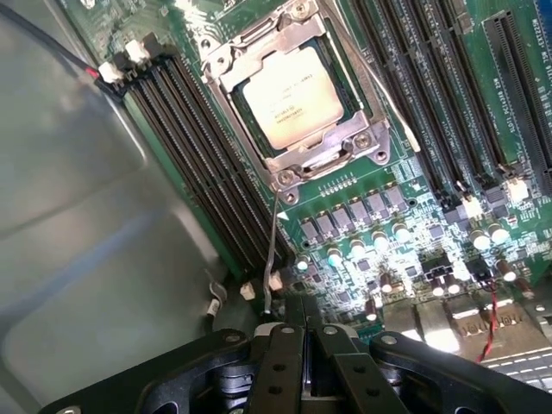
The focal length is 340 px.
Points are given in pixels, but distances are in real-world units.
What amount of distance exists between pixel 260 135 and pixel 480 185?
11.6 cm

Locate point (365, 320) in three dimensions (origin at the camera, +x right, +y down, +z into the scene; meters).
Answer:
(0.059, 0.073, 0.224)

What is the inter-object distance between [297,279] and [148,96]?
0.474 ft

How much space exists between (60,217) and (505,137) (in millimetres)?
209

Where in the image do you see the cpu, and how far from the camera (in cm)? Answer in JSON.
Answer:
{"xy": [293, 93], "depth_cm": 17.2}

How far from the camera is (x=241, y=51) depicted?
171 mm

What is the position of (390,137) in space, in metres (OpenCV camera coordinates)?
(0.060, -0.038, 0.177)

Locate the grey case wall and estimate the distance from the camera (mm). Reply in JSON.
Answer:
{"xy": [78, 216], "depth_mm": 148}

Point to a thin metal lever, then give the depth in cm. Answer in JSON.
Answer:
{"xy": [272, 250], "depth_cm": 21.1}

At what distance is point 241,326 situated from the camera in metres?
0.22

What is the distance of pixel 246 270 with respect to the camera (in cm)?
22.3

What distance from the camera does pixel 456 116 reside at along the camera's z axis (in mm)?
164

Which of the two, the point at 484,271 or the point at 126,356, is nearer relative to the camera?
the point at 126,356

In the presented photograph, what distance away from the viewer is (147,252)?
0.585ft

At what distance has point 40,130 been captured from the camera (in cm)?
14.8

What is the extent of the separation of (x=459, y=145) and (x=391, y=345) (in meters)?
0.12

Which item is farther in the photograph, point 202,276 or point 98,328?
point 202,276

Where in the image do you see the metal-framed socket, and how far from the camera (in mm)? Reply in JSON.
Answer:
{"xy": [333, 150], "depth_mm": 177}

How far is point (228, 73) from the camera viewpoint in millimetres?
175

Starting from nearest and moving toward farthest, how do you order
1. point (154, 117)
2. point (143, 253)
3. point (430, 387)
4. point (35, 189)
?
point (430, 387) → point (35, 189) → point (143, 253) → point (154, 117)

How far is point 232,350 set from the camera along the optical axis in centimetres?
9.7
